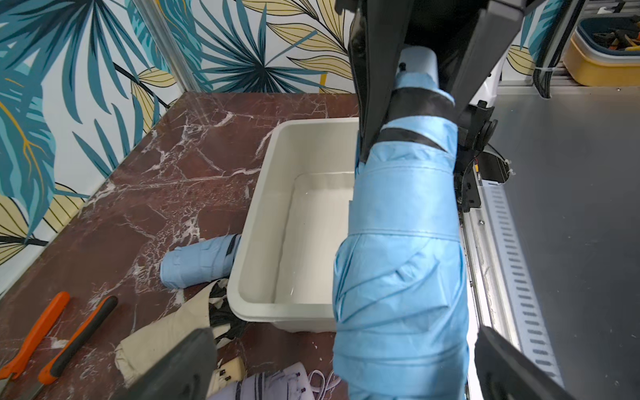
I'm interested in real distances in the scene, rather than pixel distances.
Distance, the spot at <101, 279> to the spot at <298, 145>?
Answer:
It's about 396 mm.
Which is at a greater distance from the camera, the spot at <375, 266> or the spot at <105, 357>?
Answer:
The spot at <105, 357> is further away.
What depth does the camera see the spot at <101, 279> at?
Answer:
I'd say 491 mm.
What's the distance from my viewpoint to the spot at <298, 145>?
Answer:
465 mm.
